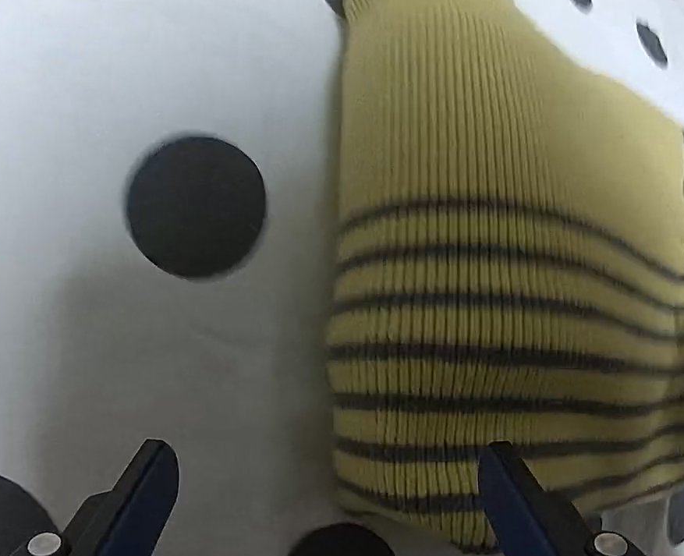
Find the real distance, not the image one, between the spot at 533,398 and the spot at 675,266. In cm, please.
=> It comes to 11.5 cm.
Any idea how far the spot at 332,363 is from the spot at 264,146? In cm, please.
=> About 10.1 cm.
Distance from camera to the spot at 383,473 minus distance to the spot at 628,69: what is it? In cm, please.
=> That's about -21.3 cm.
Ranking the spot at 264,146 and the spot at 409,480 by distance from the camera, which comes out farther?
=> It's the spot at 264,146.
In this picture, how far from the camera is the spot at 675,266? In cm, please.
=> It's roughly 19.7 cm from the lens.
